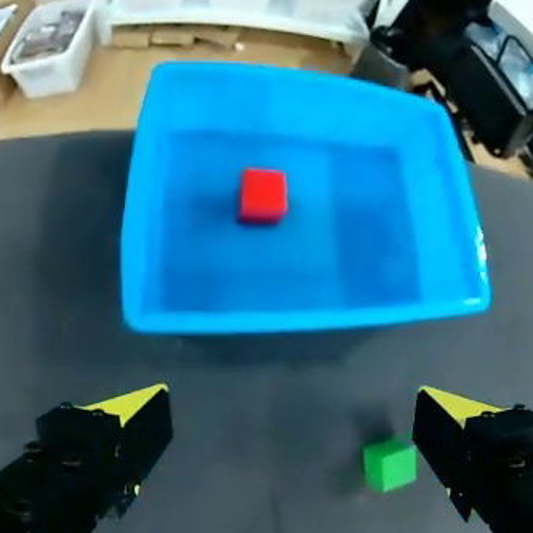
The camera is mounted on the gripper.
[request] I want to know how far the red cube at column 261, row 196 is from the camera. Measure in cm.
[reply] 21.7 centimeters
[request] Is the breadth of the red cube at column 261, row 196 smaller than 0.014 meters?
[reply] nope
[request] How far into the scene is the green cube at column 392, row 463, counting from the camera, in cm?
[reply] 20.5 centimeters
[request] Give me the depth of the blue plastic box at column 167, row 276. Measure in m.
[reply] 0.218 meters
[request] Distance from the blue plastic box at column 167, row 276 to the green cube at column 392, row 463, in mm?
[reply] 207 millimeters
